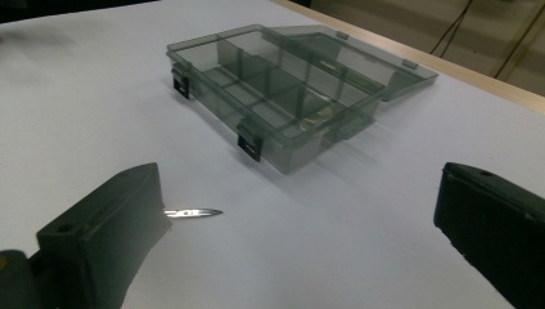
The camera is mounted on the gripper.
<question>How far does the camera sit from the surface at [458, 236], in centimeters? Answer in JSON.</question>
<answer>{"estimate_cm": 8.2}</answer>
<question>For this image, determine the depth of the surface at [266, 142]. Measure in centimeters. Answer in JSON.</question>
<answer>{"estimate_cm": 21.9}</answer>
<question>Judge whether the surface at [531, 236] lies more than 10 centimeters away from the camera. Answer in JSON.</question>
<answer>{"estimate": false}</answer>
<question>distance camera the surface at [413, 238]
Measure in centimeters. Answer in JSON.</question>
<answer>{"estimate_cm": 19.3}</answer>
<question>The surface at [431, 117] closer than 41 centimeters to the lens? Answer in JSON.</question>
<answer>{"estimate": true}</answer>
